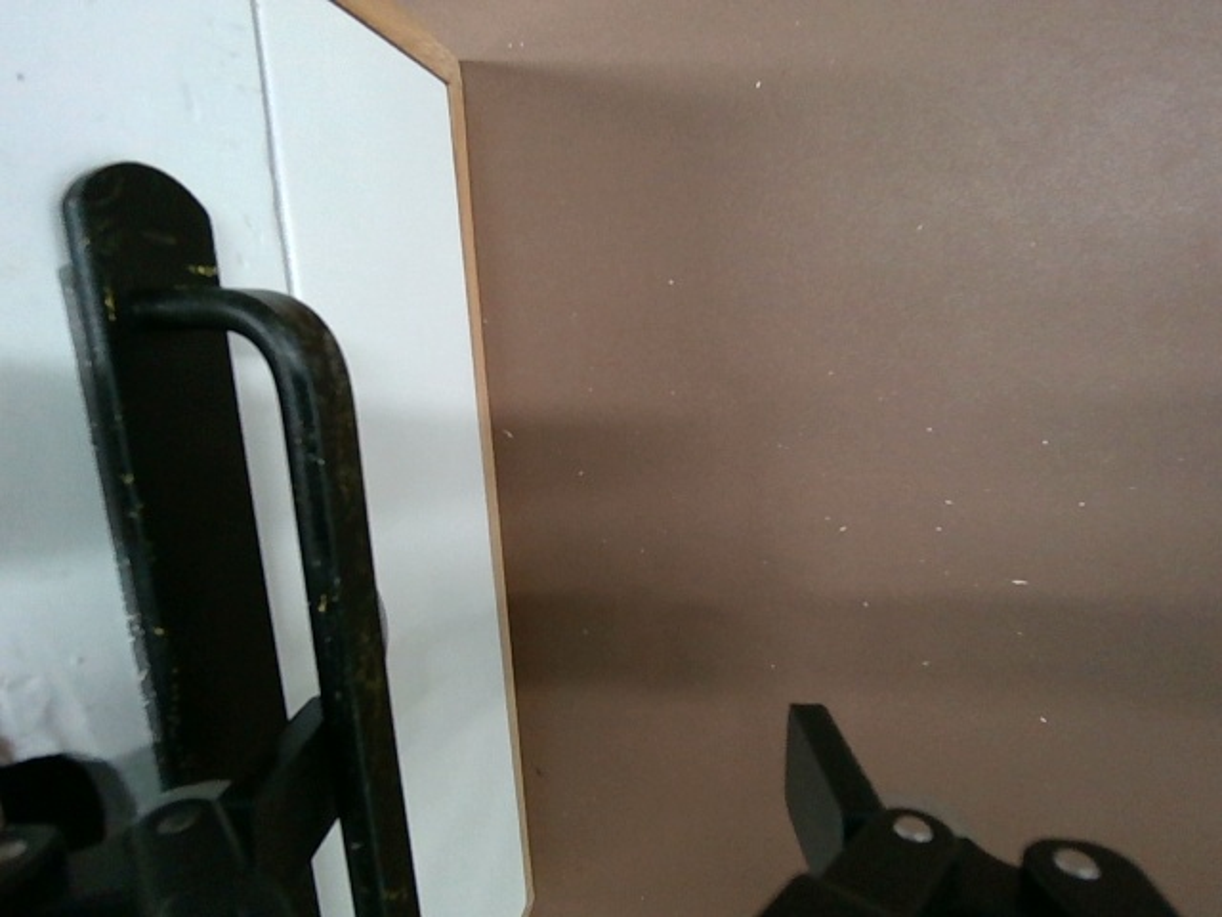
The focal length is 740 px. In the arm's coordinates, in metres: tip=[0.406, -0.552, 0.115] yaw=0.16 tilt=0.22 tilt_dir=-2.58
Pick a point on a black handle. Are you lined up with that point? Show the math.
Black handle: at (327, 575)
Going straight down, the gripper lands at: (655, 573)
Error right in the image ≈ -0.031 m
Error up in the image ≈ 0.051 m
Image right, in the arm's axes = (cos(yaw), sin(yaw)) = (cos(0.16), sin(0.16)) = (0.987, 0.159)
Image up, in the arm's axes = (-sin(yaw), cos(yaw)) = (-0.159, 0.987)
Move = error right × image right + error up × image up = -0.031 × (0.987, 0.159) + 0.051 × (-0.159, 0.987) = (-0.039, 0.045) m
Goal = tip + move = (0.406, -0.552) + (-0.039, 0.045) = (0.367, -0.507) m
Distance to move = √((-0.039)² + 0.045²) = 0.060 m
Lined up (within 0.02 m)? 0.060 ≥ 0.02, so no
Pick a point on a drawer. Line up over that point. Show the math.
Drawer: at (384, 383)
Going straight down, the gripper lands at: (655, 573)
Error right in the image ≈ -0.065 m
Error up in the image ≈ 0.078 m
Image right, in the arm's axes = (cos(yaw), sin(yaw)) = (cos(0.16), sin(0.16)) = (0.987, 0.159)
Image up, in the arm's axes = (-sin(yaw), cos(yaw)) = (-0.159, 0.987)
Move = error right × image right + error up × image up = -0.065 × (0.987, 0.159) + 0.078 × (-0.159, 0.987) = (-0.077, 0.067) m
Goal = tip + move = (0.406, -0.552) + (-0.077, 0.067) = (0.329, -0.485) m
Distance to move = √((-0.077)² + 0.067²) = 0.102 m
Lined up before moving (within 0.02 m)? 0.102 ≥ 0.02, so no
